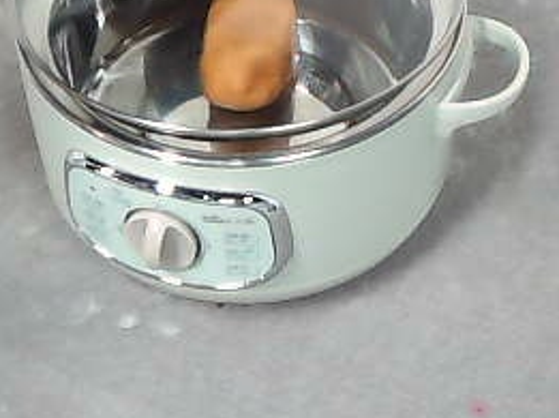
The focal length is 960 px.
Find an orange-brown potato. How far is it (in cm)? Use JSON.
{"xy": [251, 18], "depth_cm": 52.2}
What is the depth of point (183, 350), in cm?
54.3
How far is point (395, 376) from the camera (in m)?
0.531
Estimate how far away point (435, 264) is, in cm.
57.2
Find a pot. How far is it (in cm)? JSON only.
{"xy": [270, 204], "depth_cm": 45.9}
